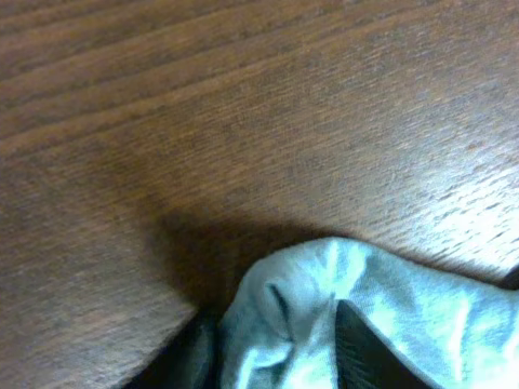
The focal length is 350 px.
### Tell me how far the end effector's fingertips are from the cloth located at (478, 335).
2.4 inches.

